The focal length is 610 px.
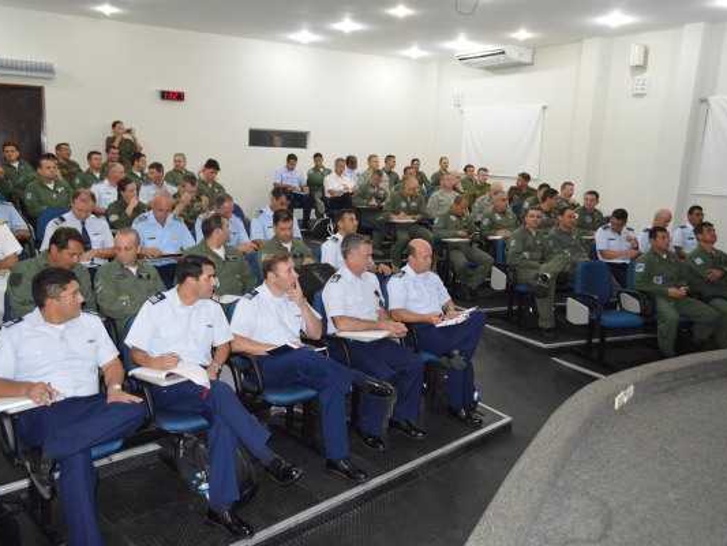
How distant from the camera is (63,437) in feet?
7.78

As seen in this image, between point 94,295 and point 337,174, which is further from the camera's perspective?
point 337,174

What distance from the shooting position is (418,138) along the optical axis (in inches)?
502

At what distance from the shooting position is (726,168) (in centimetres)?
825

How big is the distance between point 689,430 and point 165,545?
2.11m

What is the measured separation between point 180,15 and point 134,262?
19.5 ft

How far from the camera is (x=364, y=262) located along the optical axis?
152 inches

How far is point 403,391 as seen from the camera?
365cm

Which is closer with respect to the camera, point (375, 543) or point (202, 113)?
point (375, 543)

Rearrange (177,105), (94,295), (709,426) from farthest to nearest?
(177,105) > (94,295) > (709,426)

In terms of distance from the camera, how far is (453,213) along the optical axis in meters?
7.72

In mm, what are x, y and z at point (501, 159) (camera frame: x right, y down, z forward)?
(2500, -2069, 11091)

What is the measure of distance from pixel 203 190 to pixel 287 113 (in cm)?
334

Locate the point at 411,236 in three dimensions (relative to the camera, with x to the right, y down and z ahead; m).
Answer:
(0.61, -0.47, 7.83)

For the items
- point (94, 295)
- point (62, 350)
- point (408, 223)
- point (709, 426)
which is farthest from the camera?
point (408, 223)

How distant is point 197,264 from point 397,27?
6.97m

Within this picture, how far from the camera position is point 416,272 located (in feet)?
13.6

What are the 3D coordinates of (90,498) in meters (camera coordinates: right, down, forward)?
(-1.07, 0.89, 2.35)

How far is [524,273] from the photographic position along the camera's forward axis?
20.3ft

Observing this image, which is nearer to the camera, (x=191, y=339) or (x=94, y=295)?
(x=191, y=339)

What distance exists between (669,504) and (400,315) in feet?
8.10

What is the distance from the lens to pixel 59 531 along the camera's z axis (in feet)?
8.63

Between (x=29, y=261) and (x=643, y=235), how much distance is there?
6.47m
